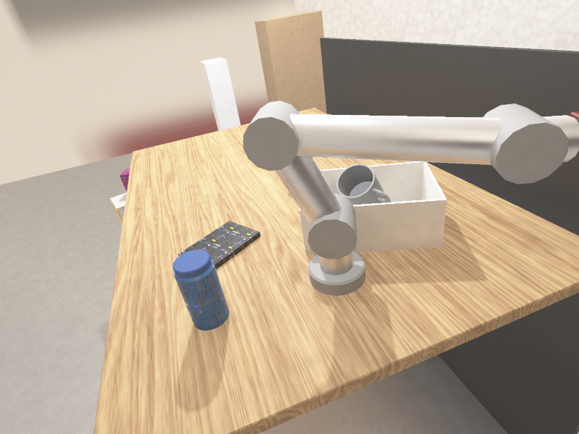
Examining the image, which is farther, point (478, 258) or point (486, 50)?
point (486, 50)

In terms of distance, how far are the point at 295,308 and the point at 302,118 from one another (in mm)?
353

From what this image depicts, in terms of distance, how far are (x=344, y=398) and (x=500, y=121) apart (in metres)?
1.332

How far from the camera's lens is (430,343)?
1.872 ft

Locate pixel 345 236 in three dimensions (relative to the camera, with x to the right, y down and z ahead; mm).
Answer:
(99, 34, 624)

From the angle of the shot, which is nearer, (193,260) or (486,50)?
(193,260)

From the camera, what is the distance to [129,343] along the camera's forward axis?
26.13 inches

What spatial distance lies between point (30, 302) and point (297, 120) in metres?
2.597

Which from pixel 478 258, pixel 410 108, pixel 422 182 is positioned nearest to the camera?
pixel 478 258

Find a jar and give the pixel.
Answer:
(201, 289)

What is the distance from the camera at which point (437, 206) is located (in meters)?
0.719

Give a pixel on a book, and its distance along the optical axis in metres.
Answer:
(225, 242), 0.887 metres

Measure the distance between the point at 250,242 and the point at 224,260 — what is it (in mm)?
89

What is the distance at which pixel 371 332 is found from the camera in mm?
607

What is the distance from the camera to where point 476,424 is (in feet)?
4.344

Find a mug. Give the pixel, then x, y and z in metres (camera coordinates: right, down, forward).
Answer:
(359, 184), at (0.169, -0.080, 0.857)

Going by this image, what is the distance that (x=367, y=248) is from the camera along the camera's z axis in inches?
31.22

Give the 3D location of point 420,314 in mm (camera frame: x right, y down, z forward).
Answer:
(232, 172, 625)

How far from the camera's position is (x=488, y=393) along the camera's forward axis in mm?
1323

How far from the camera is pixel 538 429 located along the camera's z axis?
1125 mm
